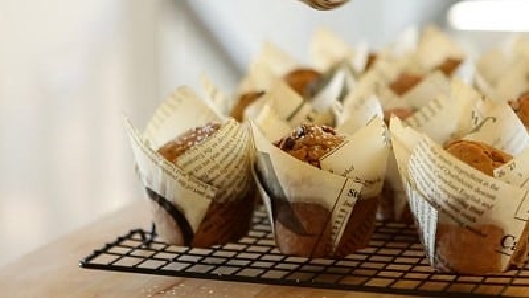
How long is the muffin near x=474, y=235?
approximately 62mm
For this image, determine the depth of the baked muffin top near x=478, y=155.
approximately 992mm
